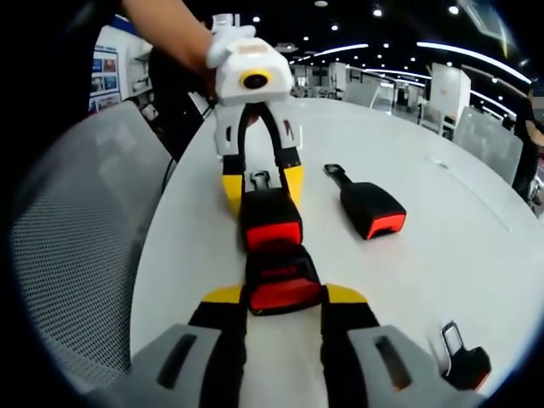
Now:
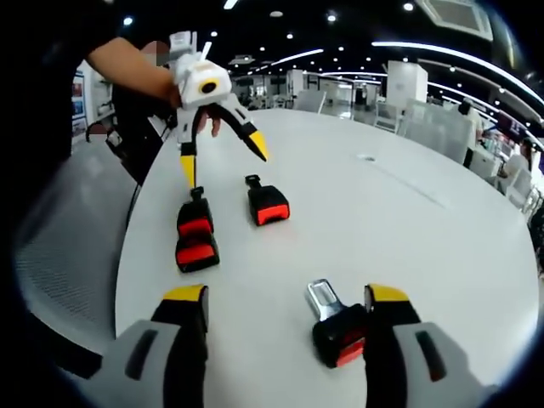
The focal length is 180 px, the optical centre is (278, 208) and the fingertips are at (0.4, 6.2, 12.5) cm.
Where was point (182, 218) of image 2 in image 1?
[249, 216]
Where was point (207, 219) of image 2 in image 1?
[298, 224]
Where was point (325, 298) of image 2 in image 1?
[451, 345]
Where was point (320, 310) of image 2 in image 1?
[449, 362]
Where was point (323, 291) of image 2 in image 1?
[452, 339]
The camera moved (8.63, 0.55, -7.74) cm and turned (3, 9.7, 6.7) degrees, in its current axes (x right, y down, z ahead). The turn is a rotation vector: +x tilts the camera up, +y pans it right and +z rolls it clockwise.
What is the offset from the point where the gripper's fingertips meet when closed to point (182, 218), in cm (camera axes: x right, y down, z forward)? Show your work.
Match in image 1: (249, 216)
Lens distortion: too large to triangulate
Estimated depth ≈ 21.7 cm
Right of the camera ≈ -12.9 cm
Down from the camera ≈ 1.2 cm
From the fingertips = (right, down, depth) - fingertips = (-12.9, 1.2, 21.7) - (0.4, 6.2, 12.5) = (-13.3, -5.0, 9.2) cm
Is that point where the fingertips would close? no
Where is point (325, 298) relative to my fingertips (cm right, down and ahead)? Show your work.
Match in image 1: (451, 345)
Lens distortion: too large to triangulate
Estimated depth ≈ 15.0 cm
Right of the camera ≈ 4.4 cm
Down from the camera ≈ 8.5 cm
From the fingertips = (right, down, depth) - fingertips = (4.4, 8.5, 15.0) - (0.4, 6.2, 12.5) = (4.0, 2.3, 2.5) cm
Is that point where the fingertips would close? no
